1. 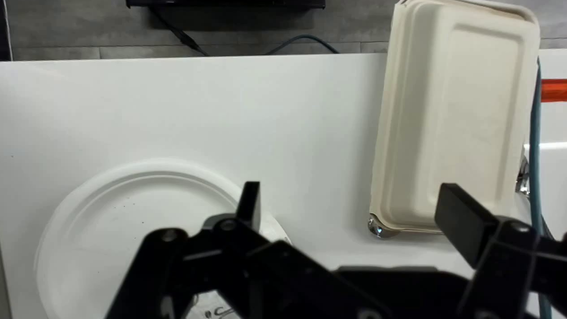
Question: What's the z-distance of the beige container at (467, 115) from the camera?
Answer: 30.1 cm

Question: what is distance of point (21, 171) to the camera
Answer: 32.1 cm

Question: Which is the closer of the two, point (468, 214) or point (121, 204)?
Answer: Point (468, 214)

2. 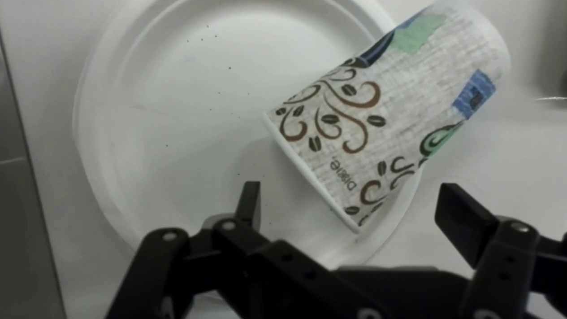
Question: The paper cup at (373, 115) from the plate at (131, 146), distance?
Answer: 15.1 cm

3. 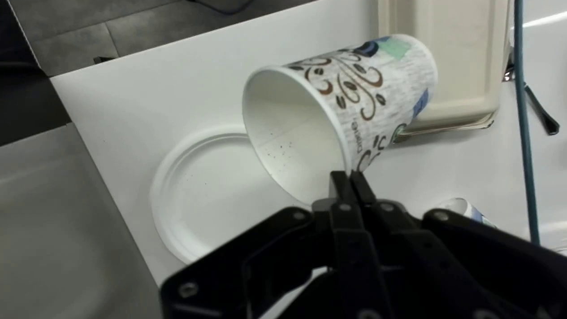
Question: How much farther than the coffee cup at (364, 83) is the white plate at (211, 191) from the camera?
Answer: 28.0 cm

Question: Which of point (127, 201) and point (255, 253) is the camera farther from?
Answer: Point (127, 201)

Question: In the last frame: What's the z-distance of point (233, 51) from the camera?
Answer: 41.1 cm

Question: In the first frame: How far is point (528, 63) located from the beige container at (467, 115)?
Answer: 7.6 cm

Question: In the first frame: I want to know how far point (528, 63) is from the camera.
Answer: 30.5 cm

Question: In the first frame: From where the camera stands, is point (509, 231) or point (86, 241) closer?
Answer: Point (509, 231)

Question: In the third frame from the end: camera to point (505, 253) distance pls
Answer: 9.3 cm

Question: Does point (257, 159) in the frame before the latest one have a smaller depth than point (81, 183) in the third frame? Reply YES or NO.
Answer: YES

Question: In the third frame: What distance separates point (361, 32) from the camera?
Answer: 41.9 cm

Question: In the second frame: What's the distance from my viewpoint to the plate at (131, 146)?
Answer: 21.0 cm

